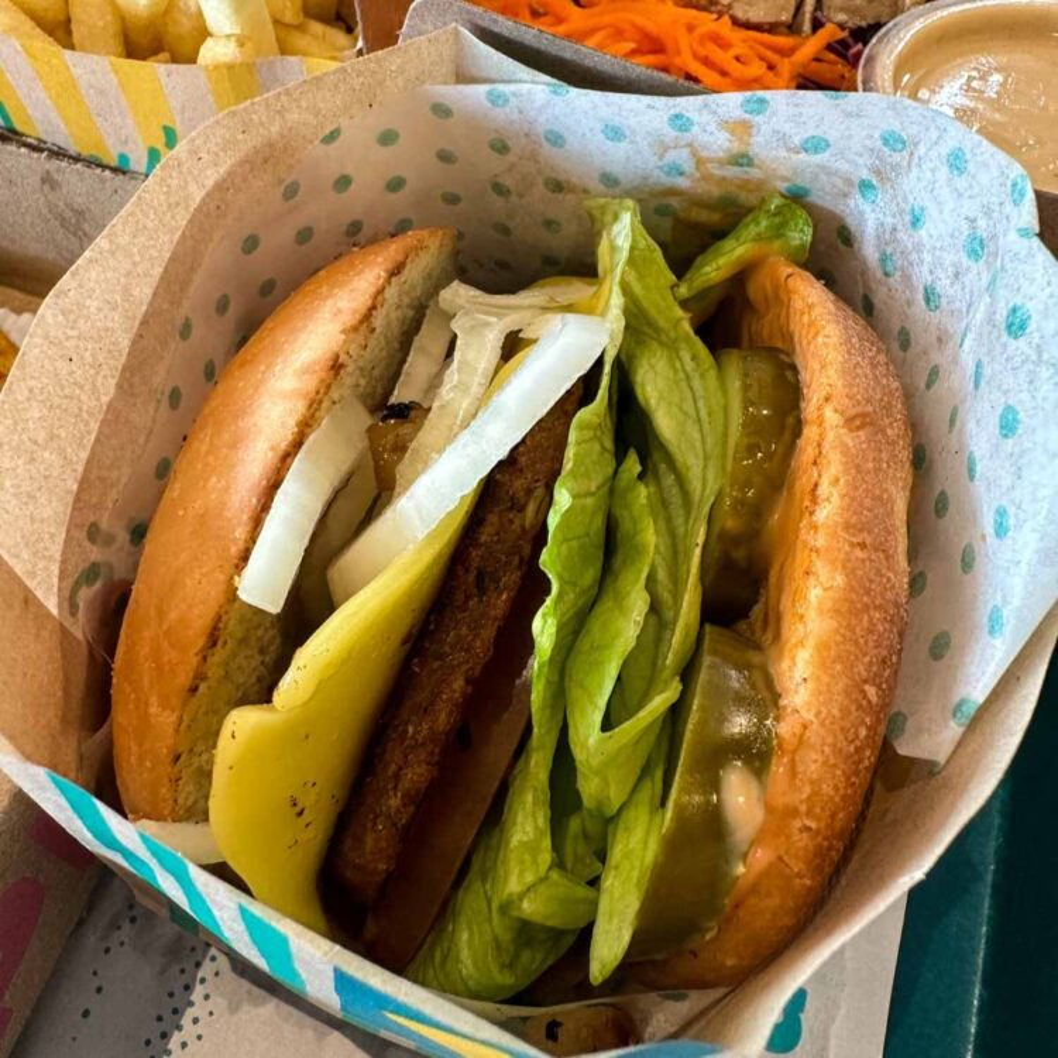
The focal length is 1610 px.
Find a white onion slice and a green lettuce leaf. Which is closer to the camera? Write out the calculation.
White onion slice: at (474, 449), depth ≈ 22.5 cm
Green lettuce leaf: at (746, 251), depth ≈ 25.1 cm
Comparison: 22.5 < 25.1
Closer to the camera: white onion slice
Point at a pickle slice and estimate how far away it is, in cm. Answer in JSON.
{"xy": [708, 792], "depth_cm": 21.3}
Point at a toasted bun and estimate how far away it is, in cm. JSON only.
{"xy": [817, 619], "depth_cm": 20.8}
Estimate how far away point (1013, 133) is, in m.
0.340
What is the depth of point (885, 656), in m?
0.211
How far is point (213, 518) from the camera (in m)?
0.222
